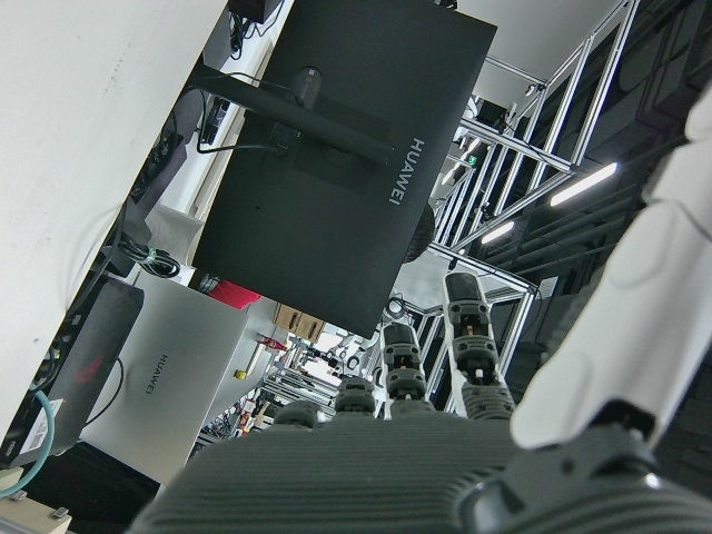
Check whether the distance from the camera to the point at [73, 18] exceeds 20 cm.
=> yep
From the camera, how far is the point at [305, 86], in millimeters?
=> ~802 mm
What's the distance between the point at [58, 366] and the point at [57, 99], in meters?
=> ~0.372 m
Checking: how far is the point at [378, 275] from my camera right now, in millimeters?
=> ~804 mm
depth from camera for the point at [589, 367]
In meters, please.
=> ~0.075 m
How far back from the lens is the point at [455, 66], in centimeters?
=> ~79.5 cm
